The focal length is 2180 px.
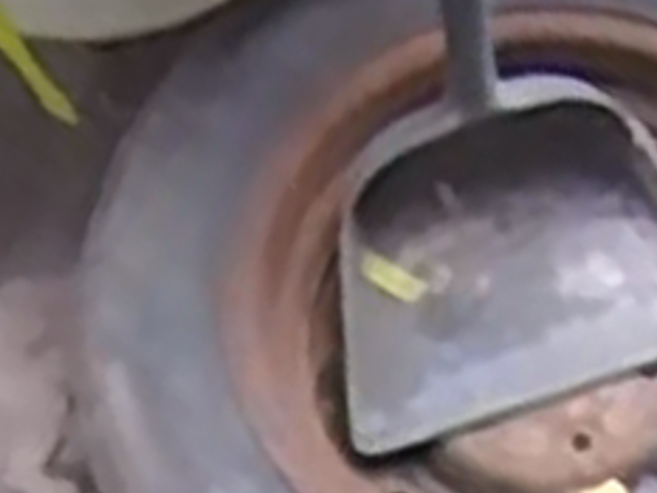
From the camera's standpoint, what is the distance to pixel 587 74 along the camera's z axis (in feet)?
4.510

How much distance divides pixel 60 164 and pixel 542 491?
1.358 feet

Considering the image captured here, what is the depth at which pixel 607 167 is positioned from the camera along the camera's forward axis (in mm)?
1442

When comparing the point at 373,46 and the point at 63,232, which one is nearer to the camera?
the point at 373,46

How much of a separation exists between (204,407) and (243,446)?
3.5cm

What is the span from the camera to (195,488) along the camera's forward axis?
127.6 centimetres

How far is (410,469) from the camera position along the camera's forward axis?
54.64 inches

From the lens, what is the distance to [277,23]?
1.356 metres

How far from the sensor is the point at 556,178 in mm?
1441

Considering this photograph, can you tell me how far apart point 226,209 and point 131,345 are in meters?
0.105

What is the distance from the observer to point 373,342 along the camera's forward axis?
139.3cm

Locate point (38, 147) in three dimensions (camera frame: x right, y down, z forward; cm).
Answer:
(-20.1, -6.9, 154.5)

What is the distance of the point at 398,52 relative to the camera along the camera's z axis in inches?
52.81

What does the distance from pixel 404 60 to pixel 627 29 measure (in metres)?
0.155

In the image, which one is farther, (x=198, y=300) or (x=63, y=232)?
(x=63, y=232)

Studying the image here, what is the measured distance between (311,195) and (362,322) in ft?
0.287

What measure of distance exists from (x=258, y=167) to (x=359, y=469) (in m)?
0.201

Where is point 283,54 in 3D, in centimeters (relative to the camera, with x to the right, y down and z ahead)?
(-2.8, -11.9, 136.1)

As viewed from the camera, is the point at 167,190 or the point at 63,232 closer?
the point at 167,190

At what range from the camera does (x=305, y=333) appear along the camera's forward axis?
1380 mm

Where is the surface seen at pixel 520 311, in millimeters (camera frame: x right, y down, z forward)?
(125, 42, 1414)
